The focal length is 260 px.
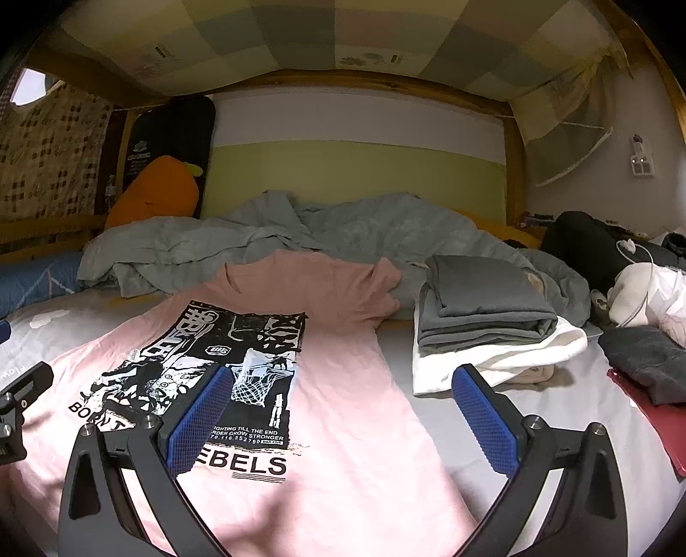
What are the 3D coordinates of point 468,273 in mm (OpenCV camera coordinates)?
(162, -20, 311)

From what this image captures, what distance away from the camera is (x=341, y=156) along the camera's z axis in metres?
1.01

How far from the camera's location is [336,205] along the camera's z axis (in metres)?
0.95

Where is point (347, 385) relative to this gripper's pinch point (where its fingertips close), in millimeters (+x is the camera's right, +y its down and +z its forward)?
(5, 65, 134)

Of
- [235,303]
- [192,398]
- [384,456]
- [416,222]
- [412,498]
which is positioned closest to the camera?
[192,398]

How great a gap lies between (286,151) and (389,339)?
3.101 feet

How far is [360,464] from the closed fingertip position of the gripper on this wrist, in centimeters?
9.6

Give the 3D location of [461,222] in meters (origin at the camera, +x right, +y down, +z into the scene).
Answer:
(0.354, -0.199, 0.709)

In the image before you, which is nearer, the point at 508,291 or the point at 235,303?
the point at 508,291

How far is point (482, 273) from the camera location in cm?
30.5

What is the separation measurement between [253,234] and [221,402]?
637mm

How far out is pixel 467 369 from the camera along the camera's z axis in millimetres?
96

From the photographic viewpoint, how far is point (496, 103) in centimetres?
90.8

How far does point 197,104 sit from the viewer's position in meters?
0.85

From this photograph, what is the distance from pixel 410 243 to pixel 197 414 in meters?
0.71

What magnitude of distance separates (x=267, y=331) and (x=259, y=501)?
307 mm

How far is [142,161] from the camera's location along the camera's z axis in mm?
880

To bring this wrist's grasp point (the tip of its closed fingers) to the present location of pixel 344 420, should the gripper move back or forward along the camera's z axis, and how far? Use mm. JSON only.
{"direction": "forward", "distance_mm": 80}

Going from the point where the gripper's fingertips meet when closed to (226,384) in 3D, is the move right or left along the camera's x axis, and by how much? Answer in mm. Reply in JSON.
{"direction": "left", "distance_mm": 48}

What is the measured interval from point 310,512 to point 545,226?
1.17 meters

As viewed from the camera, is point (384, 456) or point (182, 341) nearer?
point (384, 456)

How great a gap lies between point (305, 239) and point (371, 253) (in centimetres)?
18.6

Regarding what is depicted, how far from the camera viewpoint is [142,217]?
2.602ft

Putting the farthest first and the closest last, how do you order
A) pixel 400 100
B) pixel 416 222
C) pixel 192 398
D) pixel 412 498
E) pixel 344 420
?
pixel 400 100 > pixel 416 222 > pixel 344 420 > pixel 412 498 > pixel 192 398

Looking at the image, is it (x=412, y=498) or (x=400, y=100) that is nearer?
(x=412, y=498)

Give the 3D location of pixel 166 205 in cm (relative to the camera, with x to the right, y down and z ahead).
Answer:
(-70.8, -33.7, 85.3)

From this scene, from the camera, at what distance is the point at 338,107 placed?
95.8 cm
